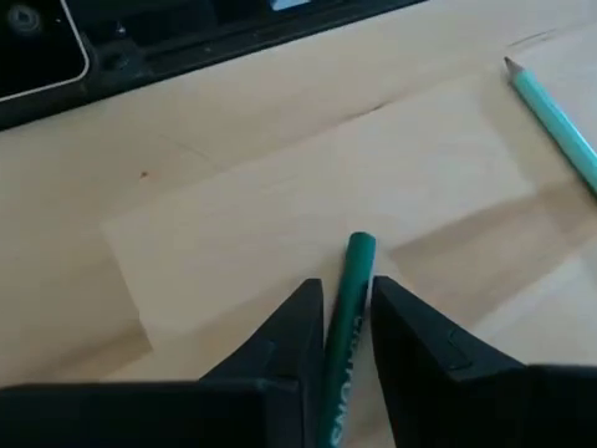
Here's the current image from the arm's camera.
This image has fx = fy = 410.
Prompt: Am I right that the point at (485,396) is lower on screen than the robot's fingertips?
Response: Yes.

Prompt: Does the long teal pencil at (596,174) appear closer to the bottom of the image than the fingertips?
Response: No.

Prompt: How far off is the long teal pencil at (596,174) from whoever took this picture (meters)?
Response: ~0.139m.

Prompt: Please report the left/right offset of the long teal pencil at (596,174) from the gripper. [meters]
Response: 0.092m right.

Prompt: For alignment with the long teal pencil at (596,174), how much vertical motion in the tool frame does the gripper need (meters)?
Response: 0.023m up.

